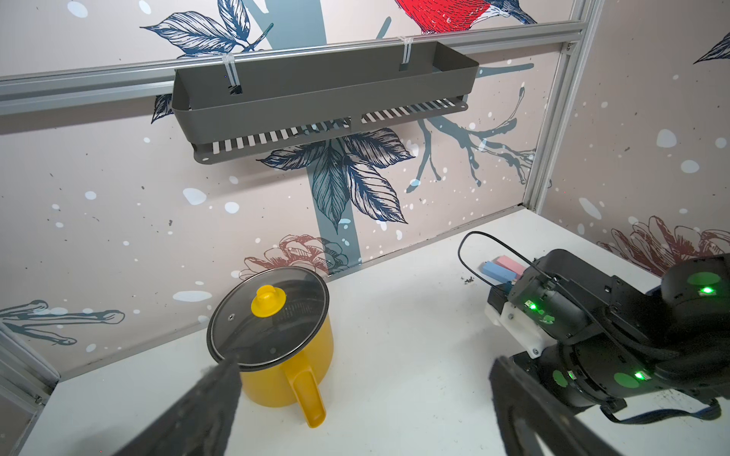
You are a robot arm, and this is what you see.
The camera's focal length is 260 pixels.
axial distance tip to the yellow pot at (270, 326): 187 millimeters
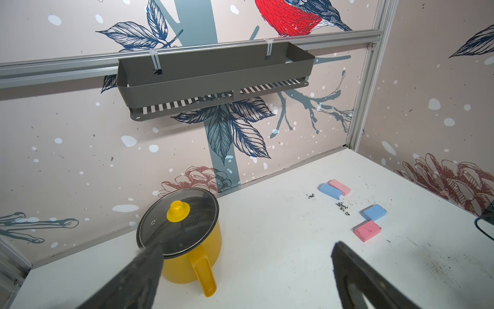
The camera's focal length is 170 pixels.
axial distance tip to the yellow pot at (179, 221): 198 millimeters
